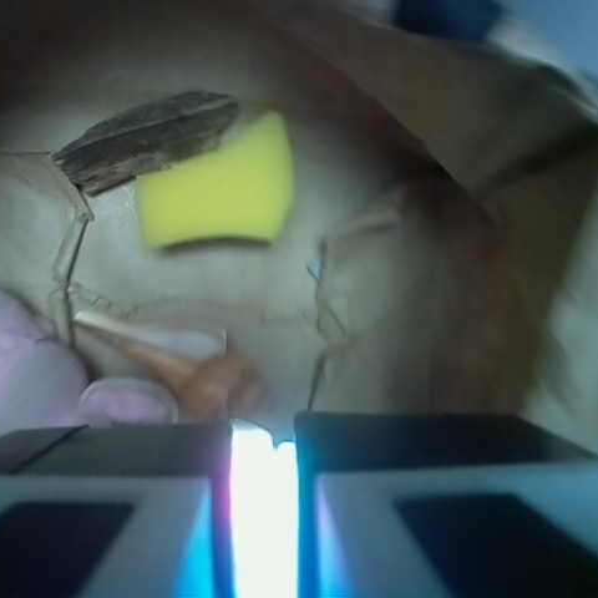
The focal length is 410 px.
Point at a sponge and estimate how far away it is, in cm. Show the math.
Position in the image: (233, 192)
Opposite edges: (137, 192), (293, 174)
Apparent size = sqrt((293 - 137)**2 + (192 - 174)**2) = 157 px
Physical size ~ 6.3 cm
Distance = focal length * physical size / apparent size = 410 * 6.3 / 157 = 16.5 cm
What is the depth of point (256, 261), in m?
0.173
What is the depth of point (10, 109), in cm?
15.1
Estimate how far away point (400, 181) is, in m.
0.175
